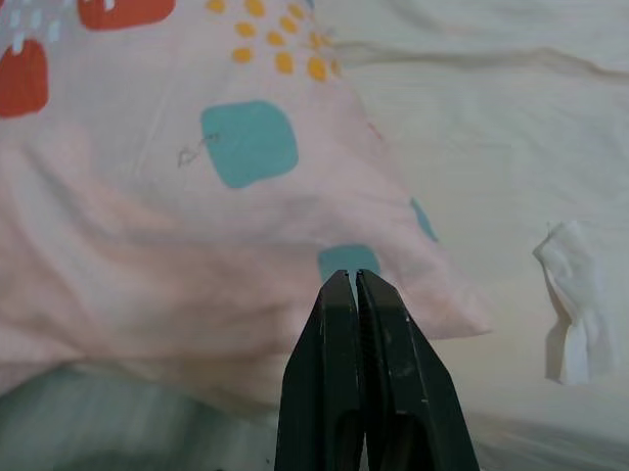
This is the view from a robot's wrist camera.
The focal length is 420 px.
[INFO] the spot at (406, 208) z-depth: 8.7 inches
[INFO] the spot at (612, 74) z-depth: 15.0 inches
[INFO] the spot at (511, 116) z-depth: 14.4 inches
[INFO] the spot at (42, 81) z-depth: 8.3 inches
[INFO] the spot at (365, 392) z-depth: 3.1 inches
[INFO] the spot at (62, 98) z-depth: 8.1 inches
